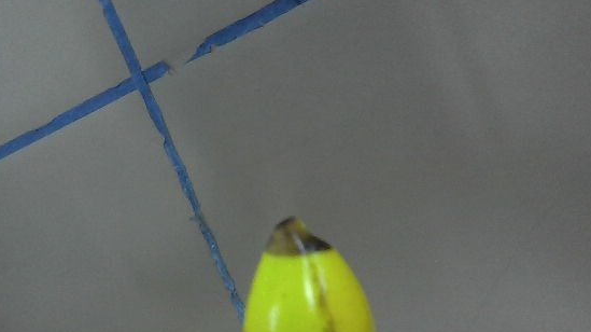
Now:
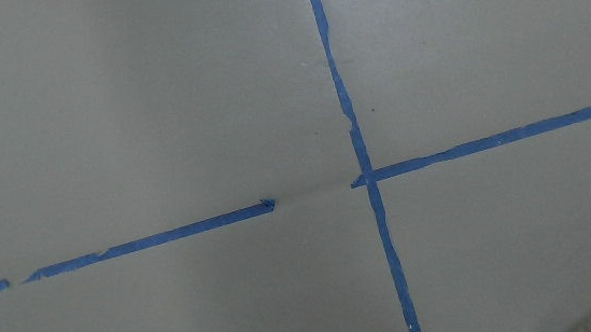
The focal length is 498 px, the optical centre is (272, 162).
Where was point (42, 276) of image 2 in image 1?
[215, 46]
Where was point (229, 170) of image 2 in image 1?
out of view
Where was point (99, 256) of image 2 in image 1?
out of view
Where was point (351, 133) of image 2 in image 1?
out of view
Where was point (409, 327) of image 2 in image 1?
out of view
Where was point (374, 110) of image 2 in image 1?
out of view
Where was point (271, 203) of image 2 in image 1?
out of view
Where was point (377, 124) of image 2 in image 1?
out of view
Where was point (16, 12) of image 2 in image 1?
out of view
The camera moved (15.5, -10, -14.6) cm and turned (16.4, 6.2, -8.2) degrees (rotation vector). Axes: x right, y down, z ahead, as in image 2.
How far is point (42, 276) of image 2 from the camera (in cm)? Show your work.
In image 1: (215, 46)
Lens distortion: small
Without the rotation = (215, 46) rotated by (-16.4, -6.2, 8.2) degrees = (169, 179)
Disparity in x = 169 - 42 = 127 px
Pixels from centre = 169 - 272 = -103 px
Depth = (focal length * move right - pixels from centre * move ahead) / disparity = (498 * 15.5 - (-103) * (-14.6)) / 127 = (7719 - 1503.8) / 127 = 6215.2 / 127 = 48.9 cm
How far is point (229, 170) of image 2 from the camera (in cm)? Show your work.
In image 1: out of view, so can't triangulate
Depth ~ 46.5 cm
